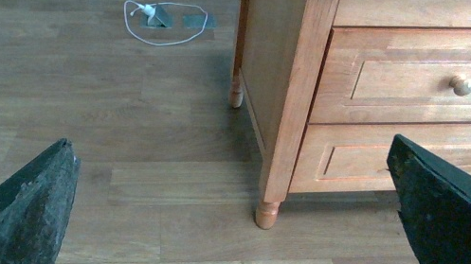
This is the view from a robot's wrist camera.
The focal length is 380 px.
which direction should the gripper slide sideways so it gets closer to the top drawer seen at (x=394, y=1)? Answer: Right.
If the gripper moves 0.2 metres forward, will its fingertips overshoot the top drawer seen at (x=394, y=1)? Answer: No.
